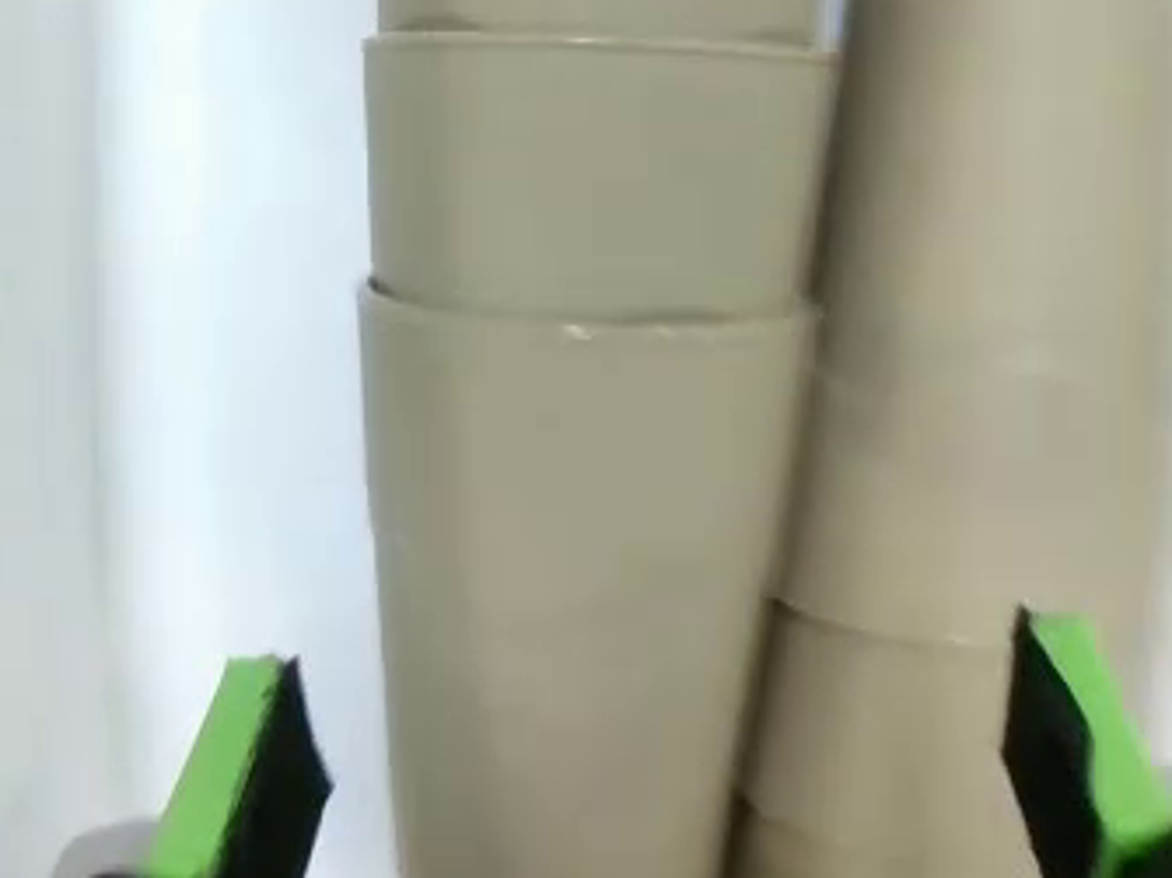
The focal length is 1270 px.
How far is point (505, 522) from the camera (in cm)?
20.1
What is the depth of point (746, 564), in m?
0.21
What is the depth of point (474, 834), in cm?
21.4
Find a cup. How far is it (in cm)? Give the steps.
Location: (554, 176)
Edge pixels: (587, 314), (599, 41)
Size in pixels = sqrt((599 - 587)^2 + (314 - 41)^2) = 273 px
True size: about 4.1 cm
Depth = focal length * true size / size in pixels = 1270 * 4.1 / 273 = 19.1 cm
